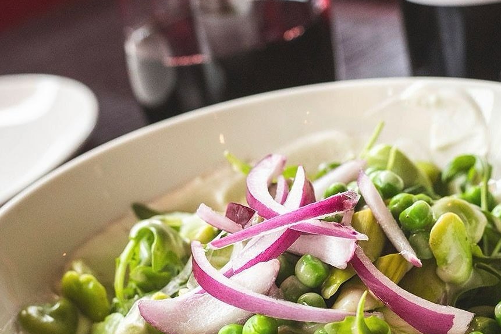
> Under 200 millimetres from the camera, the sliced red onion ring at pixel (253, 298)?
No
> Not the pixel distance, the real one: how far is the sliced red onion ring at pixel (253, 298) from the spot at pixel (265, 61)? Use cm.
20.1 centimetres
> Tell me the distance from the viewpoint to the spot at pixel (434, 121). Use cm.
45.6 centimetres
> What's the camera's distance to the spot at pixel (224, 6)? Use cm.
54.0 centimetres
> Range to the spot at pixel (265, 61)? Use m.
0.545 metres
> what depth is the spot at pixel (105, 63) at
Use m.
0.712 metres
